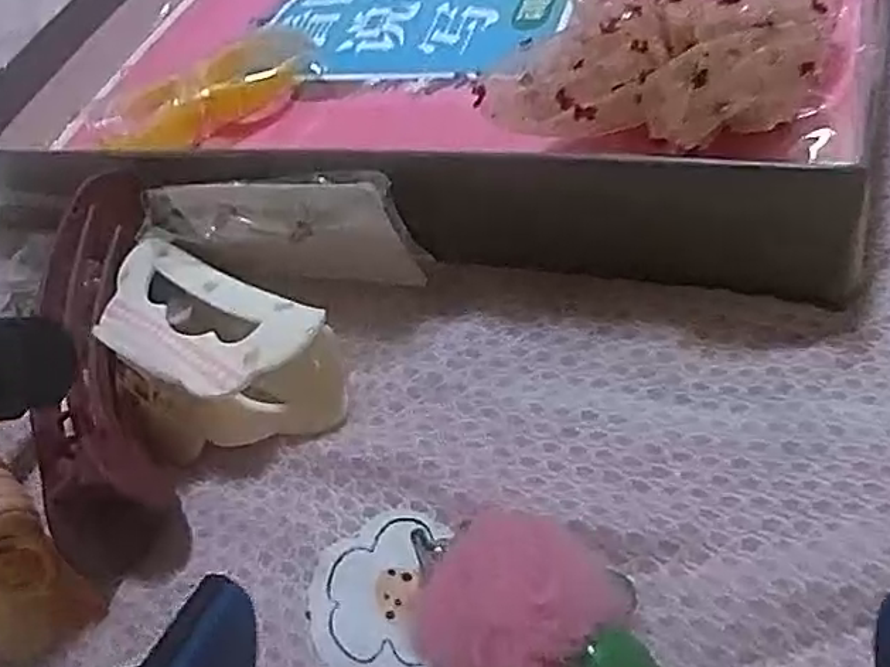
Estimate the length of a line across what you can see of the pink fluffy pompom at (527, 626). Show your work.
Actual size ≈ 3.3 cm
Opposite edges: (416, 642), (625, 613)
Apparent size = √((625 − 416)² + (642 − 613)²) = 211 px
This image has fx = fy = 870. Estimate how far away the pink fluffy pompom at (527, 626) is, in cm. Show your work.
Depth = focal length × actual size / apparent size = 870 × 3.3 / 211 = 13.6 cm
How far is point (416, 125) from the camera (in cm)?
25.5
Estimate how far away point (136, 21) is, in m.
0.330
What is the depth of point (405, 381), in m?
0.194
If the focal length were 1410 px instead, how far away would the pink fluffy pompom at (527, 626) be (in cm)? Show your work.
Depth = focal length × actual size / apparent size = 1410 × 3.3 / 211 = 22.1 cm
